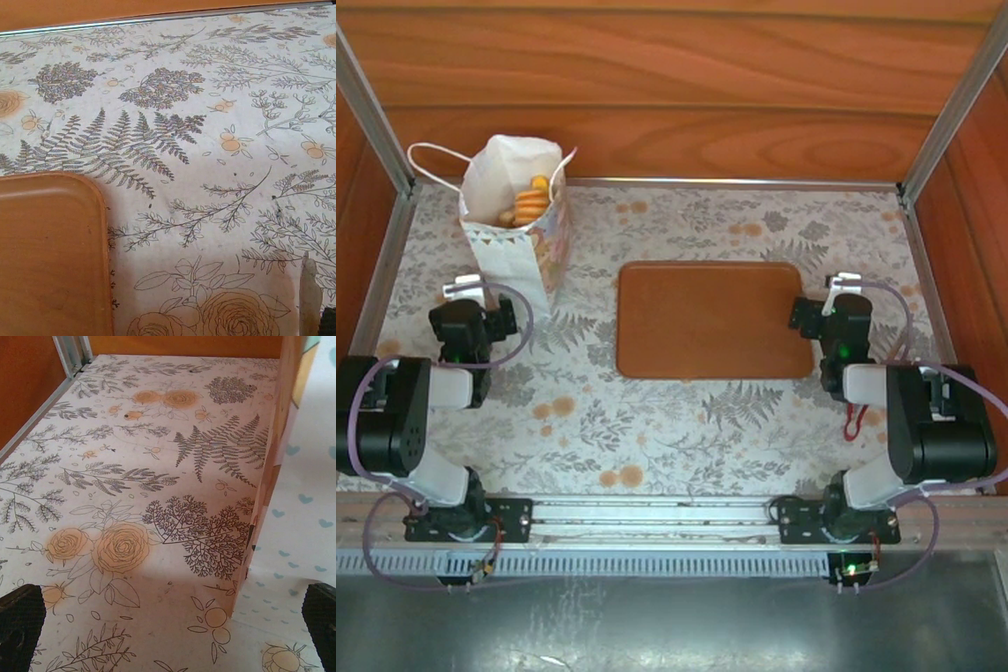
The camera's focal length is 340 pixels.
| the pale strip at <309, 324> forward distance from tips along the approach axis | 1.9 inches. |
